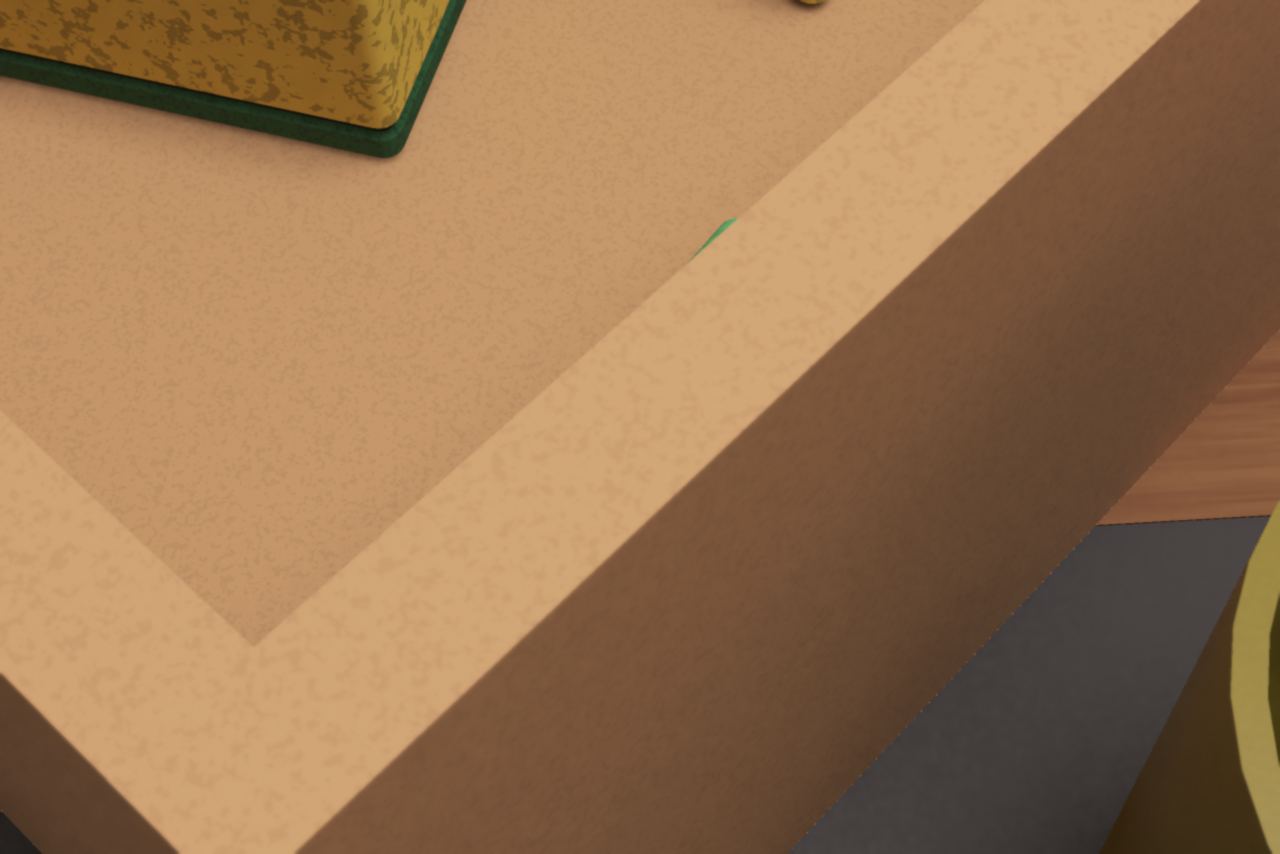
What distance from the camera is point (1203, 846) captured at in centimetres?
18.2

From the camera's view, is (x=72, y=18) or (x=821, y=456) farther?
(x=72, y=18)

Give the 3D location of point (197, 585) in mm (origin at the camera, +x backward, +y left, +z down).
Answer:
(-282, 59, 21)

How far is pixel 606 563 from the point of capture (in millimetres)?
152

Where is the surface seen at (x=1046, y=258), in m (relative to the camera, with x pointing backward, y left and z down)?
(-0.191, -0.037, -0.015)

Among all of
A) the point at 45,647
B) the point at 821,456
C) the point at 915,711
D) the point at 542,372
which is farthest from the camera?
the point at 542,372

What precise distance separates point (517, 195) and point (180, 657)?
176mm

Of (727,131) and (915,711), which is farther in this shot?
(727,131)

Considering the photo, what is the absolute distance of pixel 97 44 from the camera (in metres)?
0.314

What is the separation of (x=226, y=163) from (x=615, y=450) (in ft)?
0.586

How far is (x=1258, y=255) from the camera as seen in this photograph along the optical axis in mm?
262

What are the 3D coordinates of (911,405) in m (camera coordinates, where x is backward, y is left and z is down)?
(-0.187, -0.024, -0.002)

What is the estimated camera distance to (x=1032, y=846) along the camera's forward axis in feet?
0.871

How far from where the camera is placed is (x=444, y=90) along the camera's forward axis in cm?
32.6

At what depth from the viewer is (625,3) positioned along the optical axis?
33.5cm

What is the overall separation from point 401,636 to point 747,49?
7.82 inches

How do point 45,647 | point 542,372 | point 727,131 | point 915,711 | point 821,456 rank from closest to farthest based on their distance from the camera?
point 45,647, point 821,456, point 915,711, point 542,372, point 727,131

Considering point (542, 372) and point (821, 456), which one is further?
point (542, 372)

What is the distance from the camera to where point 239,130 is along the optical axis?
323 millimetres

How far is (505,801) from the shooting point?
16.8 centimetres

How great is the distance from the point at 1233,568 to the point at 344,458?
122 mm

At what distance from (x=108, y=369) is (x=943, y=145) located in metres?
0.164

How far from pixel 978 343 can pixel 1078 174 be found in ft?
0.059
